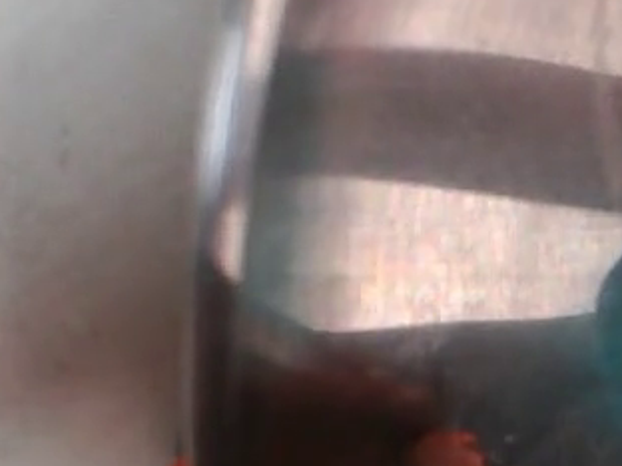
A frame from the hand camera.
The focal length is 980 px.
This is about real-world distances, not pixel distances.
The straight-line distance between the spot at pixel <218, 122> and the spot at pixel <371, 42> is 2 cm.
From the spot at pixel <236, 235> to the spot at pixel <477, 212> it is 3 cm.
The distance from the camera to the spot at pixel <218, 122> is 10 cm.
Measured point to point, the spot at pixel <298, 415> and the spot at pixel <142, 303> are 2 cm apart.
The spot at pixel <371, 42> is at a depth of 10 cm.
